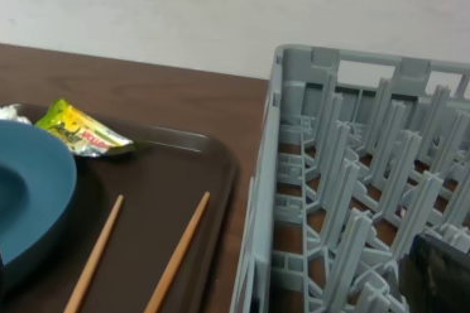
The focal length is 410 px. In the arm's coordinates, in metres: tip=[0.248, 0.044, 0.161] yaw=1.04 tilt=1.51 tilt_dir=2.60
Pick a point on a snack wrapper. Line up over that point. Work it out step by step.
Snack wrapper: at (91, 139)
Going straight down, the gripper lands: below the image
Error right in the image ≈ -0.104 m
Error up in the image ≈ 0.295 m
Image right, in the arm's axes = (cos(yaw), sin(yaw)) = (cos(1.04), sin(1.04)) = (0.506, 0.862)
Image up, in the arm's axes = (-sin(yaw), cos(yaw)) = (-0.862, 0.506)
Move = error right · image right + error up · image up = -0.104 · (0.506, 0.862) + 0.295 · (-0.862, 0.506) = (-0.307, 0.060) m
Target = tip + move = (0.248, 0.044) + (-0.307, 0.060) = (-0.059, 0.104) m
Length of the move = √((-0.307)² + 0.060²) = 0.313 m
Lined up to begin with (within 0.02 m)? 0.313 ≥ 0.02, so no
